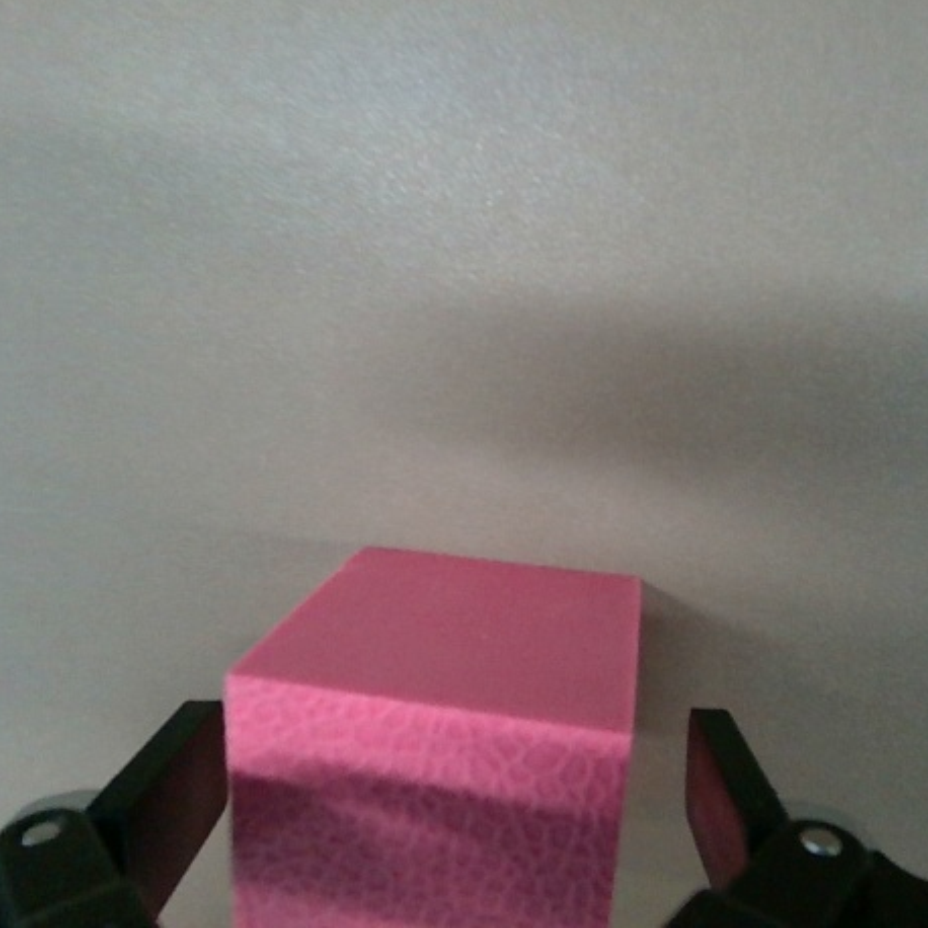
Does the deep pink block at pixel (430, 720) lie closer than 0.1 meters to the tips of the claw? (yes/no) yes
